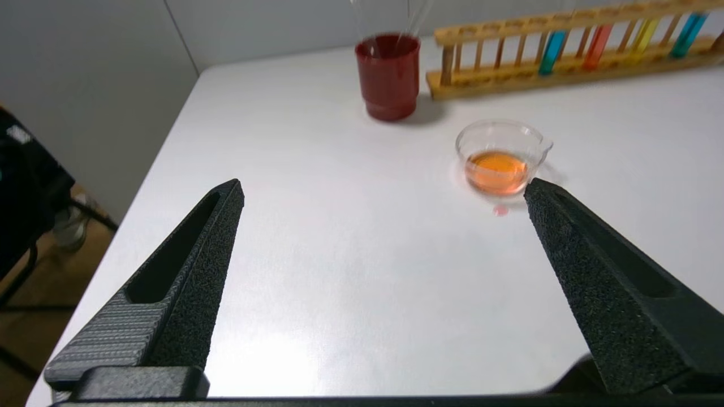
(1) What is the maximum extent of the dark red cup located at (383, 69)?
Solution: Estimated 11.3 cm.
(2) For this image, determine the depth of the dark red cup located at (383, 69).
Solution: Maybe 43.0 cm.
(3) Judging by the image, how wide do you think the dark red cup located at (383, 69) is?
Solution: I'd say 7.4 cm.
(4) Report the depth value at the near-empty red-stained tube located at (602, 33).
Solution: That's 45.5 cm.
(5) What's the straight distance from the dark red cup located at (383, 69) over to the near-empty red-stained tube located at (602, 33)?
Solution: approx 28.5 cm
